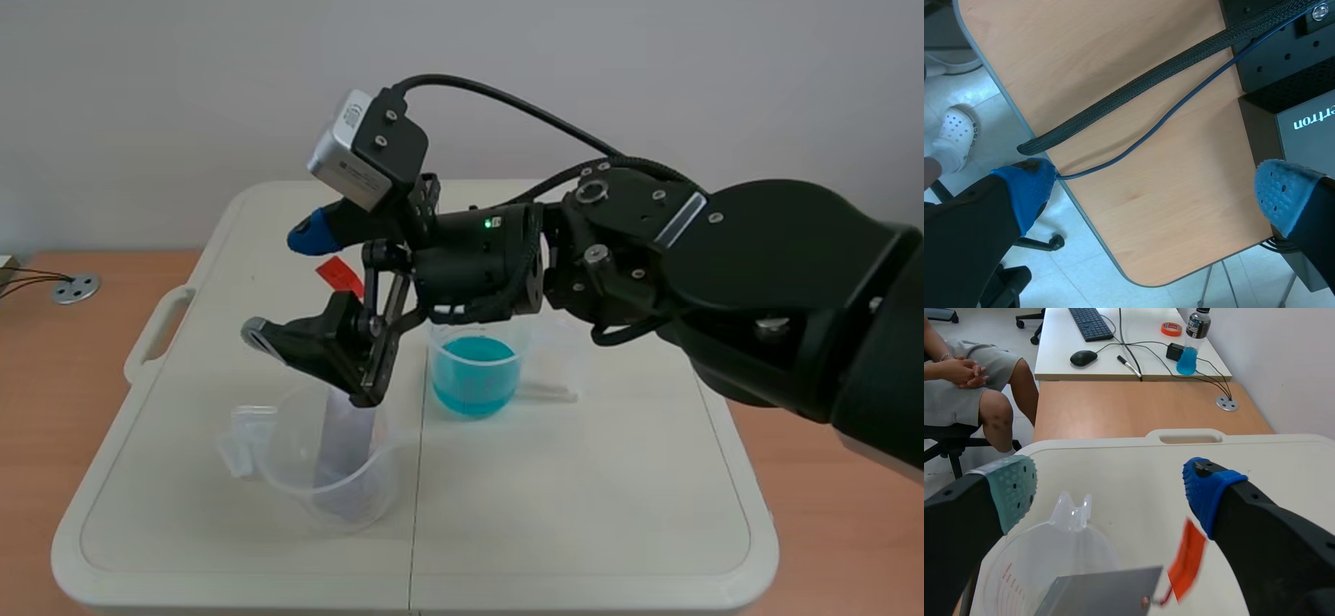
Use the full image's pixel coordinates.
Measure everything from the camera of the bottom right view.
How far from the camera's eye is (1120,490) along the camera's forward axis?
0.323 meters

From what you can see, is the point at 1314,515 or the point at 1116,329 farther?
the point at 1116,329

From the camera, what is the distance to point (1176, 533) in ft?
0.968

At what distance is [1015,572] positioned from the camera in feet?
0.659

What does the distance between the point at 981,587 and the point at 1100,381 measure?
0.689 meters

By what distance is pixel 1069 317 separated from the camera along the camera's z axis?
1.046 meters

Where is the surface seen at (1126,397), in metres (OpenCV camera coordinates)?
(-0.021, -0.195, 0.776)

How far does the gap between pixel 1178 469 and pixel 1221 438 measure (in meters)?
0.104

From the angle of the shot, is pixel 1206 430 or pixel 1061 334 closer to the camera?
pixel 1206 430

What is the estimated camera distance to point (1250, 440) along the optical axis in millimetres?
397

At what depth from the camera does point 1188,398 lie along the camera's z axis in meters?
0.804

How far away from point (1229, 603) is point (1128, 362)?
801 millimetres

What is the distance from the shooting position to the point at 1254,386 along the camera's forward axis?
2.710 ft

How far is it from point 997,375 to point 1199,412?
2.786ft

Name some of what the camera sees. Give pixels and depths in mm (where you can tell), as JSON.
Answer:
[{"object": "person", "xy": [969, 378], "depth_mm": 870}, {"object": "plate", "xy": [1105, 590]}, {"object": "desk", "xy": [1123, 346], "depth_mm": 935}]

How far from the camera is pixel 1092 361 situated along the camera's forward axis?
854 mm

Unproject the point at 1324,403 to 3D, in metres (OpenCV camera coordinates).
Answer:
(0.457, -0.136, 0.594)

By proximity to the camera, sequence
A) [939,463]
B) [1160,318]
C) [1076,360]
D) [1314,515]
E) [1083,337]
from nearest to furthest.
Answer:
[1314,515], [1076,360], [1083,337], [1160,318], [939,463]
